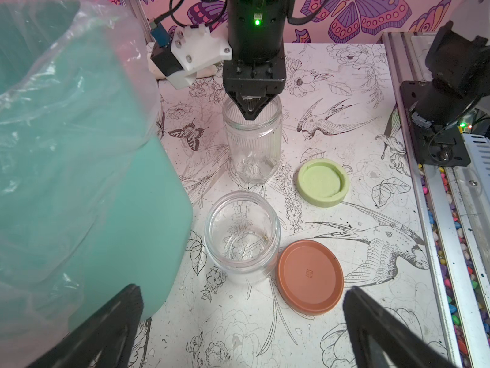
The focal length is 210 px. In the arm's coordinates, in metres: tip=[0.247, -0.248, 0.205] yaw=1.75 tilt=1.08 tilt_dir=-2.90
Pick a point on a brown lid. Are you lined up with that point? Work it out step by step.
Brown lid: at (309, 272)
Where the gripper would land if lowered vertically: (264, 320)
Gap right in the image: about 0.060 m
Gap up in the image: about 0.046 m
Image right, in the arm's axes = (cos(yaw), sin(yaw)) = (cos(1.75), sin(1.75)) = (-0.178, 0.984)
Image up, in the arm's axes = (-sin(yaw), cos(yaw)) = (-0.984, -0.178)
Move = gap right * image right + gap up * image up = 0.060 * (-0.178, 0.984) + 0.046 * (-0.984, -0.178) = (-0.056, 0.051) m
New position = tip + move = (0.247, -0.248) + (-0.056, 0.051) = (0.191, -0.197) m
Distance to move = sqrt((-0.056)^2 + 0.051^2) = 0.076 m
Lined up (within 0.02 m)? 0.076 >= 0.02, so no
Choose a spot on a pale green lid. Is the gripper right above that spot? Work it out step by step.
Pale green lid: at (323, 179)
Where the gripper would land if lowered vertically: (264, 320)
Gap right in the image: about 0.109 m
Gap up in the image: about 0.182 m
Image right, in the arm's axes = (cos(yaw), sin(yaw)) = (cos(1.75), sin(1.75)) = (-0.178, 0.984)
Image up, in the arm's axes = (-sin(yaw), cos(yaw)) = (-0.984, -0.178)
Move = gap right * image right + gap up * image up = 0.109 * (-0.178, 0.984) + 0.182 * (-0.984, -0.178) = (-0.198, 0.075) m
New position = tip + move = (0.247, -0.248) + (-0.198, 0.075) = (0.049, -0.173) m
Distance to move = sqrt((-0.198)^2 + 0.075^2) = 0.212 m
Lined up (within 0.02 m)? 0.212 >= 0.02, so no
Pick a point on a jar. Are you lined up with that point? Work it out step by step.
Jar: at (254, 137)
Where the gripper would land if lowered vertically: (264, 320)
Gap right in the image: about 0.002 m
Gap up in the image: about 0.193 m
Image right, in the arm's axes = (cos(yaw), sin(yaw)) = (cos(1.75), sin(1.75)) = (-0.178, 0.984)
Image up, in the arm's axes = (-sin(yaw), cos(yaw)) = (-0.984, -0.178)
Move = gap right * image right + gap up * image up = 0.002 * (-0.178, 0.984) + 0.193 * (-0.984, -0.178) = (-0.190, -0.032) m
New position = tip + move = (0.247, -0.248) + (-0.190, -0.032) = (0.057, -0.280) m
Distance to move = sqrt((-0.190)^2 + (-0.032)^2) = 0.193 m
Lined up (within 0.02 m)? 0.193 >= 0.02, so no
